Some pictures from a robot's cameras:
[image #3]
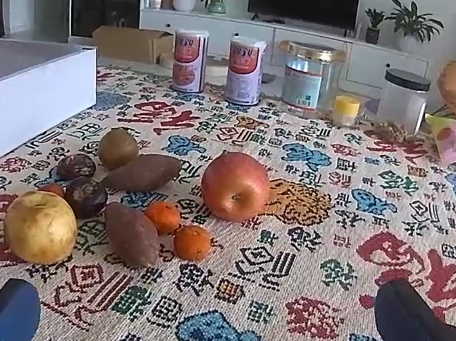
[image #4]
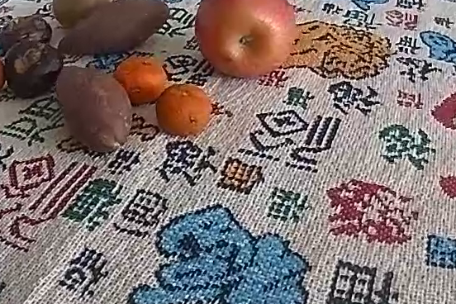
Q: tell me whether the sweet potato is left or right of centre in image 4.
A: left
